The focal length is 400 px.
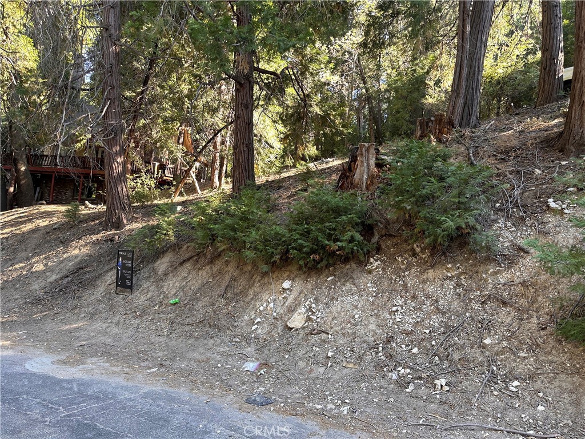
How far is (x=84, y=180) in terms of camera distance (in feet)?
81.2

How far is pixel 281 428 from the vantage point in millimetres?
4074

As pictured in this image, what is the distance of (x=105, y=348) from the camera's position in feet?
23.7

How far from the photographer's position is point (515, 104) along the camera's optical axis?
14.4 metres

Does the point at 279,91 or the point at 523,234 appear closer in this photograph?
the point at 523,234

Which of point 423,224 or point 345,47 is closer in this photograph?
point 423,224

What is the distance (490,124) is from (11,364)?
35.2ft

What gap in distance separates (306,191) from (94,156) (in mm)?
8776

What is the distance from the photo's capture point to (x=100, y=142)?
1063cm

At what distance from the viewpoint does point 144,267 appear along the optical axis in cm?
1019

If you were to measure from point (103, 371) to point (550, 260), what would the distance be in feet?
19.6

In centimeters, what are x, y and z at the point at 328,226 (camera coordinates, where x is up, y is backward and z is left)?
(-12, -698, -63)

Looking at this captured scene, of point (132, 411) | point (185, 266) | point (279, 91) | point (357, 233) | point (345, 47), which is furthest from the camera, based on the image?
point (345, 47)

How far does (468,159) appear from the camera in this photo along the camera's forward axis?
796 centimetres

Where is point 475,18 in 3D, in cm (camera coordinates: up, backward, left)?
(482, -971, -438)

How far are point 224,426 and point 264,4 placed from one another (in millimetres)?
8449

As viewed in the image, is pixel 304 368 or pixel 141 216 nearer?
pixel 304 368

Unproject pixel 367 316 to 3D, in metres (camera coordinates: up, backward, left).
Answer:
(-1.45, -6.04, -1.11)

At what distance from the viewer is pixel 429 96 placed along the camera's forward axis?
17.8m

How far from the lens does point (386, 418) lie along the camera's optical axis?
4.25 m

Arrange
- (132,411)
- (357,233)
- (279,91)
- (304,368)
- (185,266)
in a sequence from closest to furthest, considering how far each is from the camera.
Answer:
(132,411) → (304,368) → (357,233) → (185,266) → (279,91)

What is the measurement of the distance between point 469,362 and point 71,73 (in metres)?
10.9

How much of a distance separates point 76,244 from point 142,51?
20.1 feet
